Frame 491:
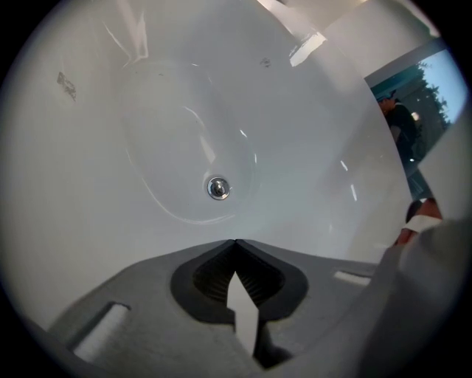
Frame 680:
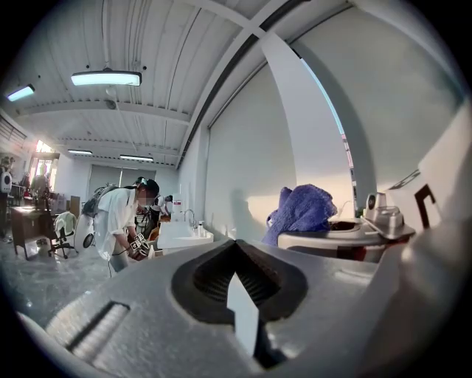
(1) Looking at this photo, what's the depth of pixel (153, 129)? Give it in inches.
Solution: 75 inches
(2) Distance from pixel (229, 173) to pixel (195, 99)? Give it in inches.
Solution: 56 inches
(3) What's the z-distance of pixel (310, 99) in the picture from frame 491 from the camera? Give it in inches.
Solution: 10 inches
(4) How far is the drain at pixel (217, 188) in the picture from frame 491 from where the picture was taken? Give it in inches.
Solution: 13 inches
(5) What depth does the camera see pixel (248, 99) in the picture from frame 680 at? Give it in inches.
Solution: 49 inches
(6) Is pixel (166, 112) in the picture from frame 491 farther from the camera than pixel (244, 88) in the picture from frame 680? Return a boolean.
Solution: false
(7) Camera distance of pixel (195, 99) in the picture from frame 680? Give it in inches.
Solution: 60 inches
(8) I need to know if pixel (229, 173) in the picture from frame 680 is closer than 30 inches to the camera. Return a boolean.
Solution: false
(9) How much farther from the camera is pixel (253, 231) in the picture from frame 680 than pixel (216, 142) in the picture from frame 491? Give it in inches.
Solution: 29 inches
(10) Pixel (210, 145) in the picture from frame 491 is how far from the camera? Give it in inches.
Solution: 13 inches
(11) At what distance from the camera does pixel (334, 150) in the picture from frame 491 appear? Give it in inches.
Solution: 11 inches
